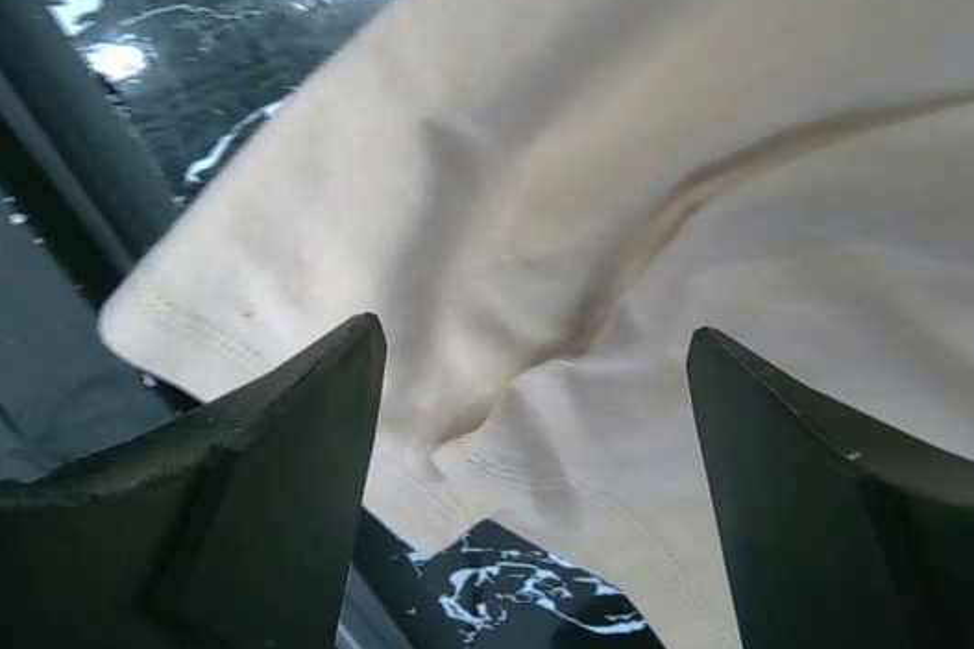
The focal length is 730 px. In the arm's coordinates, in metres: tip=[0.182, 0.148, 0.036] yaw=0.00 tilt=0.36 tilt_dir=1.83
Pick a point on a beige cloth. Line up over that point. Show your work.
Beige cloth: pixel (762, 78)
Where the gripper would land: (542, 265)
Offset right in the image ≈ 0.045 m
Offset up in the image ≈ 0.048 m
Image right, in the arm's axes = (cos(yaw), sin(yaw)) = (cos(0.00), sin(0.00)) = (1.000, 0.000)
Image up, in the arm's axes = (-sin(yaw), cos(yaw)) = (0.000, 1.000)
Move = offset right × image right + offset up × image up = 0.045 × (1.000, 0.000) + 0.048 × (0.000, 1.000) = (0.045, 0.048) m
New position = tip + move = (0.182, 0.148) + (0.045, 0.048) = (0.227, 0.196) m
Distance to move = √(0.045² + 0.048²) = 0.066 m
Lined up before moving (within 0.02 m)? 0.066 ≥ 0.02, so no
